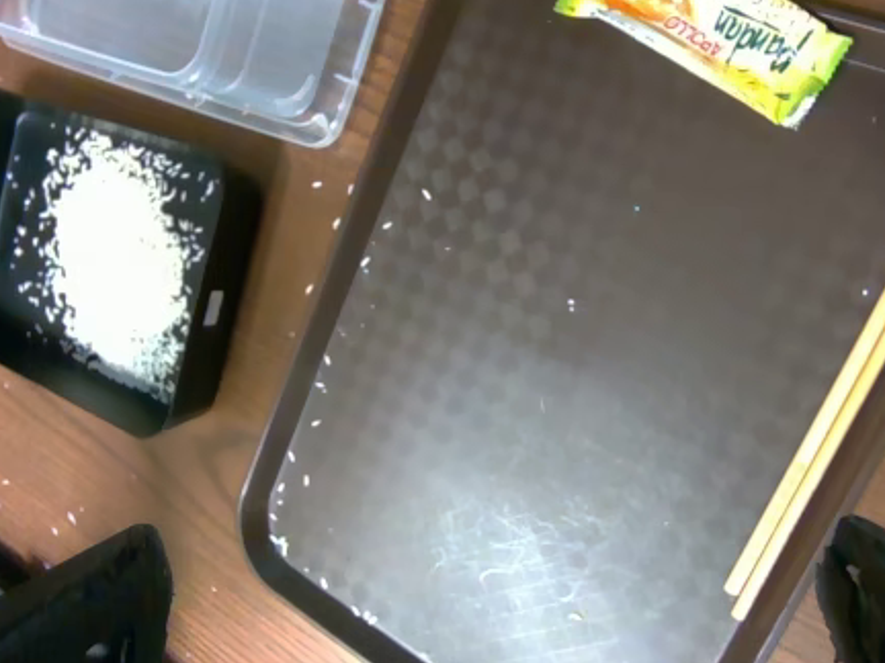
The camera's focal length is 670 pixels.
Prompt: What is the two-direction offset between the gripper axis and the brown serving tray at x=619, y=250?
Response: right 0.068 m; down 0.031 m

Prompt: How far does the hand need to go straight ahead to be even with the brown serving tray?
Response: 0.260 m

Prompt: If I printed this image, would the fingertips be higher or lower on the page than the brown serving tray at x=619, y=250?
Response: lower

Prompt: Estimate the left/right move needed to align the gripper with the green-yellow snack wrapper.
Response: right 0.107 m

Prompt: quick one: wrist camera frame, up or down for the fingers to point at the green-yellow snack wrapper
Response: up

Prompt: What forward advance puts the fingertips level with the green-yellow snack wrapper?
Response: 0.274 m

